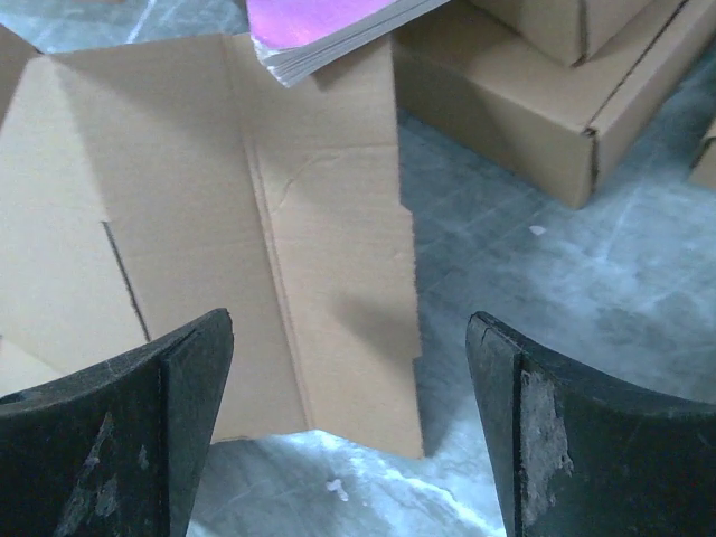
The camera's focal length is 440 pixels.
Suppose the planner flips the frame vertically. Which side, left or right, holds the cardboard located at (177, 187)? left
Stitching this image onto the right end of a panorama, would the cardboard located at (177, 187) sit nearer the stitch line than the far edge? yes
